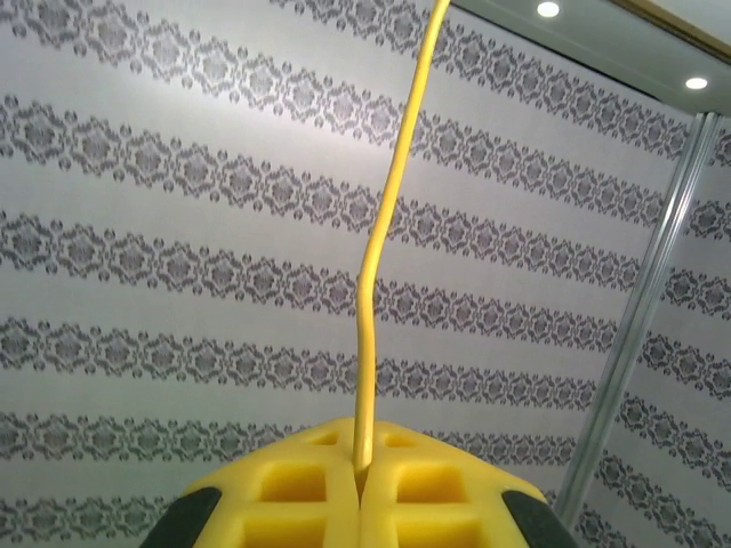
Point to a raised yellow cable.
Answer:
[368, 344]

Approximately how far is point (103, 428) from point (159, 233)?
29.8 centimetres

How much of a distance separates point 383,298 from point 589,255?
1.412 ft

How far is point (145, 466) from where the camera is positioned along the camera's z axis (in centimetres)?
67.6

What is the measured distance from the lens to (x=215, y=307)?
0.66 meters

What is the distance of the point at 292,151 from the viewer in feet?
2.10

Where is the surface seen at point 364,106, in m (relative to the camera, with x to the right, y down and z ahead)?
(0.010, -0.251, 0.658)

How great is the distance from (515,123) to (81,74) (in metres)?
0.63

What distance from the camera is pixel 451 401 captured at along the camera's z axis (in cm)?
84.1

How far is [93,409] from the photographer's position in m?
0.63

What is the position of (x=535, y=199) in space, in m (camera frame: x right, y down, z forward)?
(0.313, -0.139, 0.792)

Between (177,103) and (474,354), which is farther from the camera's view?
(474,354)

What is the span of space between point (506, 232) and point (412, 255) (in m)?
0.18

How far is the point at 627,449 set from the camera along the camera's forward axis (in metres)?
0.91

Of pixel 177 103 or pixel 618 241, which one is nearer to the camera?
pixel 177 103

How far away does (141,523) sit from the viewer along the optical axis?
27.33 inches

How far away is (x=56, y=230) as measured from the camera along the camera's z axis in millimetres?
564

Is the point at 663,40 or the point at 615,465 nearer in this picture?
the point at 663,40
